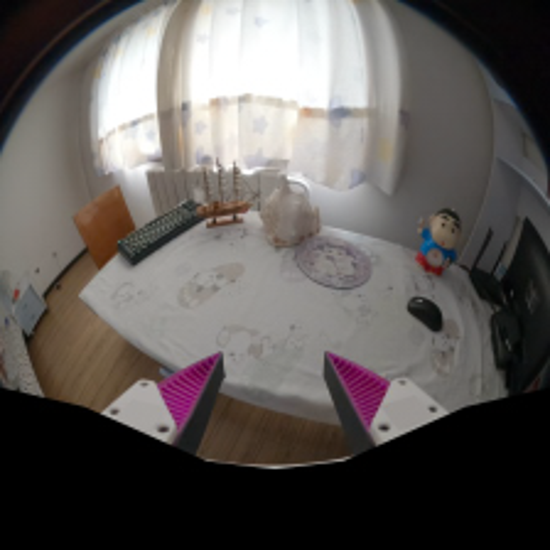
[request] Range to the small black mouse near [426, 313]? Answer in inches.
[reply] 17.3 inches.
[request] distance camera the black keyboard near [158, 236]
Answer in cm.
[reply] 60.7 centimeters.
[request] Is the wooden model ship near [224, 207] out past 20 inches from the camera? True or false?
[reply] True.
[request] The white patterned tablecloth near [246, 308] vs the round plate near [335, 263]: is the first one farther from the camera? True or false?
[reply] False.
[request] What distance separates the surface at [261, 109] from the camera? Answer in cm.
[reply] 67.4 centimeters.
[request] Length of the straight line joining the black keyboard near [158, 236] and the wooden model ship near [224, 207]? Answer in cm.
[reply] 23.9 centimeters.
